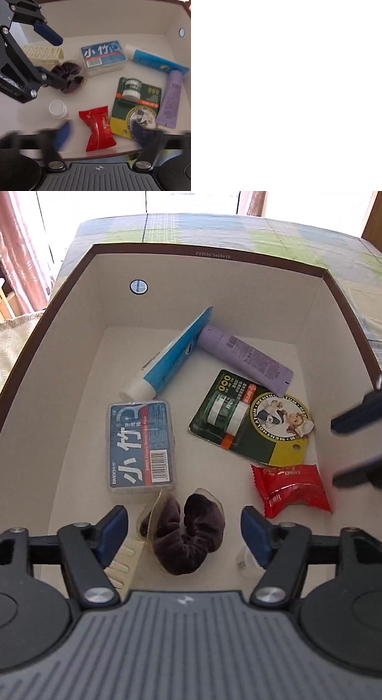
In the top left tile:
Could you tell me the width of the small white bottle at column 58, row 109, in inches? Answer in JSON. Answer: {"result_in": 1.1}
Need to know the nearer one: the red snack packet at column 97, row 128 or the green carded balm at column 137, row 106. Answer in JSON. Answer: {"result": "red snack packet"}
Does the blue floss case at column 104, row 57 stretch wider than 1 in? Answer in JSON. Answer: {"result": true}
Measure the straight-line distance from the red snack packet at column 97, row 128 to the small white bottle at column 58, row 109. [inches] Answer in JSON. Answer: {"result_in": 2.6}
